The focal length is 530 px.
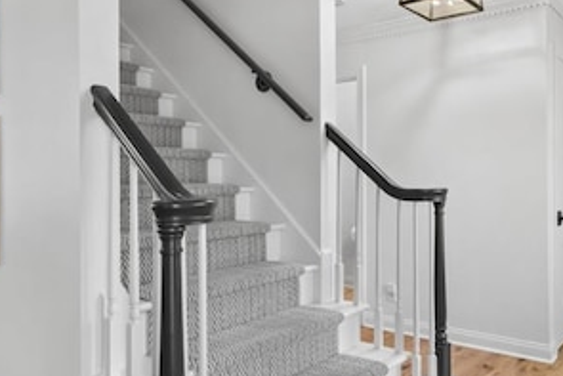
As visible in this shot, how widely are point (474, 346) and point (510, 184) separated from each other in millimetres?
1185

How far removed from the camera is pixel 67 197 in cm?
192

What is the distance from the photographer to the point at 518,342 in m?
3.35

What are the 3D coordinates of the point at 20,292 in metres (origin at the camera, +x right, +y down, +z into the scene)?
(-0.89, 0.37, 2.18)

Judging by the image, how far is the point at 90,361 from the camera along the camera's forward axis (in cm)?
188

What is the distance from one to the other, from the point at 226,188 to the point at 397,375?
1293 mm

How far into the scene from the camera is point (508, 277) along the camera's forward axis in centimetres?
341

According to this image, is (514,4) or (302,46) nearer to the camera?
(302,46)

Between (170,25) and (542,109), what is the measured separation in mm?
2398

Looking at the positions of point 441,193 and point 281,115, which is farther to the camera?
point 281,115

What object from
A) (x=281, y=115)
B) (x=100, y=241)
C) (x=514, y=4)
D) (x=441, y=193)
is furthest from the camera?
(x=514, y=4)

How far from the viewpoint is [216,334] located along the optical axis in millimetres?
2243

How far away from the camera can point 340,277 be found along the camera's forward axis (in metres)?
2.63

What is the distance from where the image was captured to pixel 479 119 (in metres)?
3.52

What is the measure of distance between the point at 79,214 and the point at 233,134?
131 centimetres

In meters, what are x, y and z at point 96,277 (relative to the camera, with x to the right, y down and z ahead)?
(-0.56, 0.28, 1.89)

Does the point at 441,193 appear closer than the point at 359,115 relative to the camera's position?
Yes

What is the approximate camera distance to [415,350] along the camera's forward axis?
2.38 metres

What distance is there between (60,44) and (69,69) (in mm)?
103

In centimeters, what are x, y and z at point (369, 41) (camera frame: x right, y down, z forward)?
(72, -117, 416)

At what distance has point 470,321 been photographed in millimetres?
3628

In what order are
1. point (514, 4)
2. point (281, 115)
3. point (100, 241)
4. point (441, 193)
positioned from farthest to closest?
point (514, 4), point (281, 115), point (441, 193), point (100, 241)

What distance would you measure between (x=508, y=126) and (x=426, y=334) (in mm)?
1519
